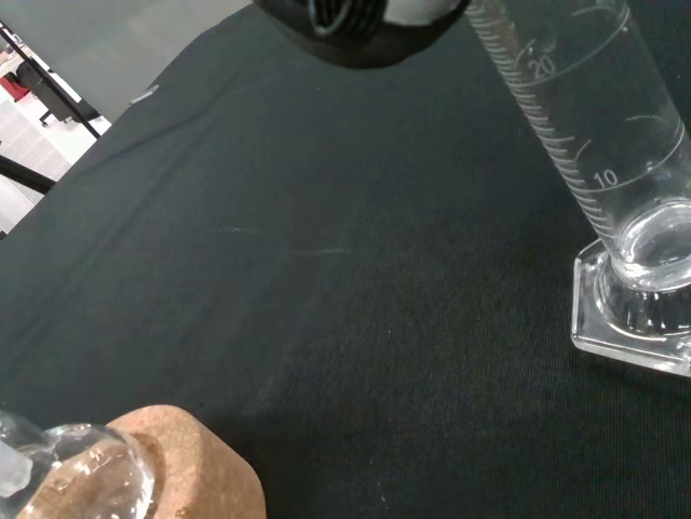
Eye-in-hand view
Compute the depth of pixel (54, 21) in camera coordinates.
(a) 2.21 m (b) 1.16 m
b
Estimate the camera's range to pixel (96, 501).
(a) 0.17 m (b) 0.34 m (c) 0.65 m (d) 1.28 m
a
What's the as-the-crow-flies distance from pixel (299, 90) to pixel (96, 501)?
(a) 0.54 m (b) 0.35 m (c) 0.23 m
b
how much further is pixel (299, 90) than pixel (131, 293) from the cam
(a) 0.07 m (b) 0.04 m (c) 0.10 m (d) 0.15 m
c
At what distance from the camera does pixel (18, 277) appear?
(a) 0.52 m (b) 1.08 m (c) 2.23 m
a
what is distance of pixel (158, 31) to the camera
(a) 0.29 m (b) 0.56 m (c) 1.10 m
c
